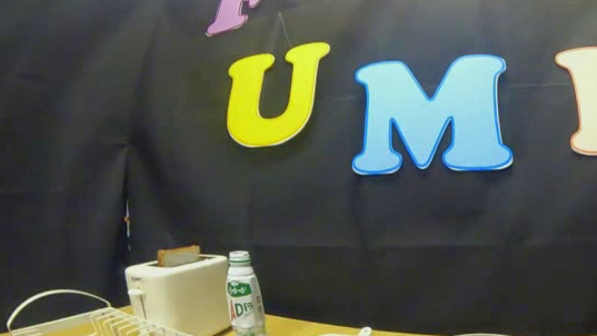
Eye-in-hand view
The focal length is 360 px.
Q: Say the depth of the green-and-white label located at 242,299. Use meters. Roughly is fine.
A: 0.57 m or so.
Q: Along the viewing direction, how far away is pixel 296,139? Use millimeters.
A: Approximately 886 mm.
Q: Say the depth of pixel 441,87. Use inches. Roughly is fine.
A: I'd say 29 in.
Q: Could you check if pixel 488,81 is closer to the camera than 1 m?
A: yes
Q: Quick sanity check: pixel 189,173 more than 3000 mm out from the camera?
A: no
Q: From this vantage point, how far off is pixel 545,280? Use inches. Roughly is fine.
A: Its depth is about 22 in.
